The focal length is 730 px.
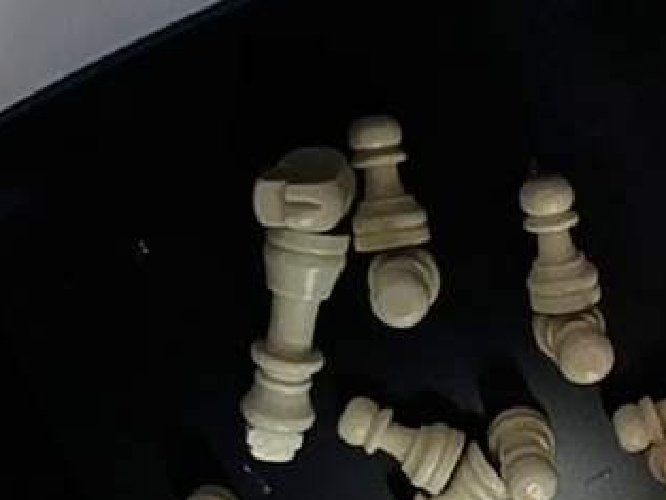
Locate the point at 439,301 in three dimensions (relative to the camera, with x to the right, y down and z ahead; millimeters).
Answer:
(24, 11, 162)

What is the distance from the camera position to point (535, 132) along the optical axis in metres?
0.15

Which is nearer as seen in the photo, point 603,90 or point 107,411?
point 603,90

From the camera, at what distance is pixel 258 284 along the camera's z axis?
168 millimetres

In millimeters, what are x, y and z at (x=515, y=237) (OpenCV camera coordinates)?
(40, -3, 158)

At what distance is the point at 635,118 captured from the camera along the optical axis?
15.0 centimetres

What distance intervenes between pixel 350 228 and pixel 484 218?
3.1 centimetres

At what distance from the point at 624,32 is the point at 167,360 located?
13.1 cm

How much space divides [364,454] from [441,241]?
54mm

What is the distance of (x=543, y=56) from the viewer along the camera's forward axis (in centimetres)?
15.1

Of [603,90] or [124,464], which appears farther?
[124,464]

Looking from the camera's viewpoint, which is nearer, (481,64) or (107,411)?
(481,64)

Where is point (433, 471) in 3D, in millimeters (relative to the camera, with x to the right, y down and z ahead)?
(22, 48, 154)

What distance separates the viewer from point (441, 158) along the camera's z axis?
158 millimetres

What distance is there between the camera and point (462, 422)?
0.17 meters

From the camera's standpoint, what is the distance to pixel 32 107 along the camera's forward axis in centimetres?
10.9

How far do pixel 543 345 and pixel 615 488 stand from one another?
0.148 ft

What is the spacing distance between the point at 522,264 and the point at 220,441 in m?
0.08

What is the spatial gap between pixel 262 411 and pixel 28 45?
0.11m

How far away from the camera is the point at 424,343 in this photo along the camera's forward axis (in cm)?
16.5

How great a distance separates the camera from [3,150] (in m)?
0.13
